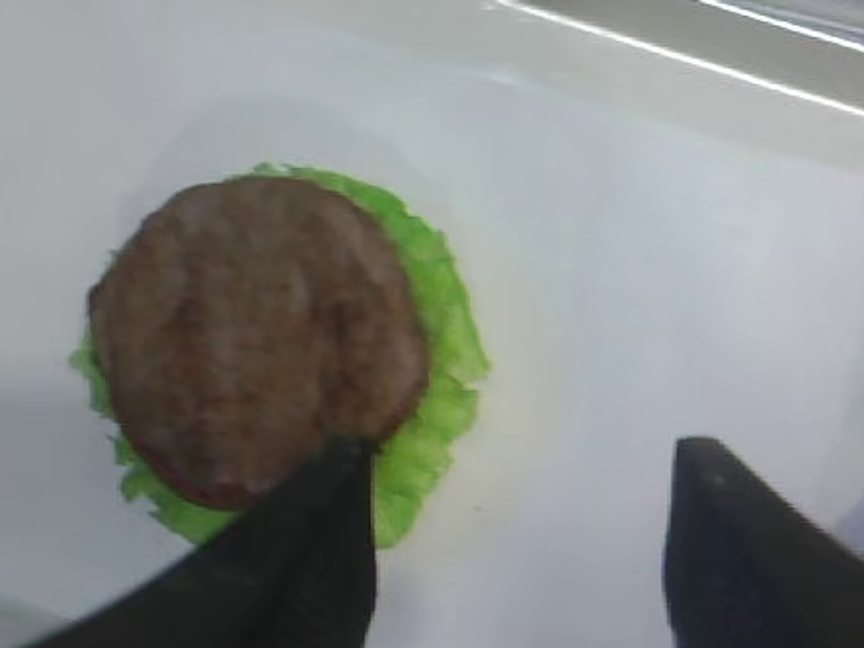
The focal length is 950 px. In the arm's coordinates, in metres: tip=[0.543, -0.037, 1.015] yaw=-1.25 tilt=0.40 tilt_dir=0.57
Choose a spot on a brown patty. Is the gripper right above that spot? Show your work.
Brown patty: pixel (256, 326)
Where the gripper would land: (577, 423)
Gap right in the image ≈ -0.086 m
Gap up in the image ≈ 0.030 m
Image right, in the arm's axes = (cos(yaw), sin(yaw)) = (cos(-1.25), sin(-1.25)) = (0.315, -0.949)
Image up, in the arm's axes = (-sin(yaw), cos(yaw)) = (0.949, 0.315)
Move = gap right × image right + gap up × image up = -0.086 × (0.315, -0.949) + 0.030 × (0.949, 0.315) = (0.001, 0.091) m
New position = tip + move = (0.543, -0.037) + (0.001, 0.091) = (0.544, 0.054) m
Length of the move = √(0.001² + 0.091²) = 0.091 m
Lined up (within 0.02 m)? 0.091 ≥ 0.02, so no
